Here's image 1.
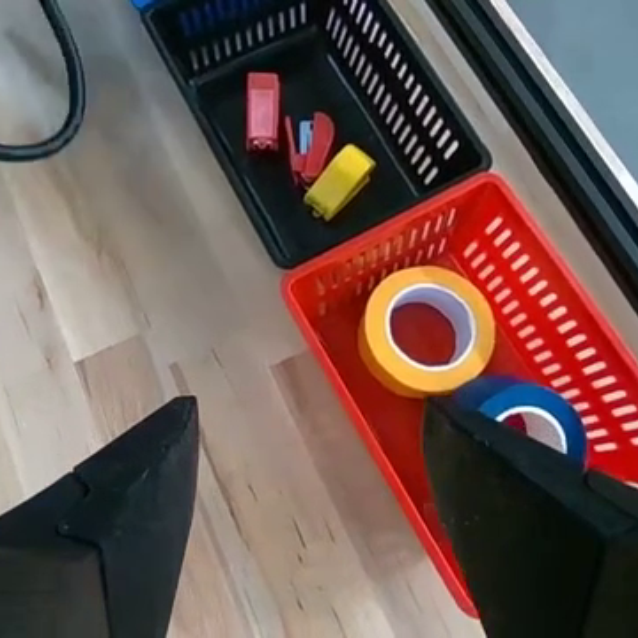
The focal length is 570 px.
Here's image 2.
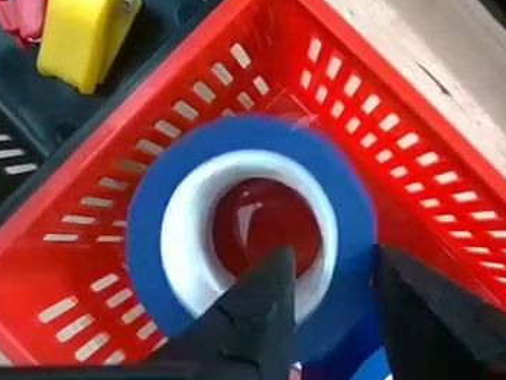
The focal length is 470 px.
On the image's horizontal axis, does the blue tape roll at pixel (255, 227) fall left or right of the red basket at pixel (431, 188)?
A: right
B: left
B: left

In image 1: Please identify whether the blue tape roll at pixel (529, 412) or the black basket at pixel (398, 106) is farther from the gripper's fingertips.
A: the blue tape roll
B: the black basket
B: the black basket

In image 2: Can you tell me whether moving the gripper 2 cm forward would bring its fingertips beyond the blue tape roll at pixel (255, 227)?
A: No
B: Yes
A: No

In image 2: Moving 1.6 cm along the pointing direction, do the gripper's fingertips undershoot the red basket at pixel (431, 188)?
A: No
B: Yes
B: Yes

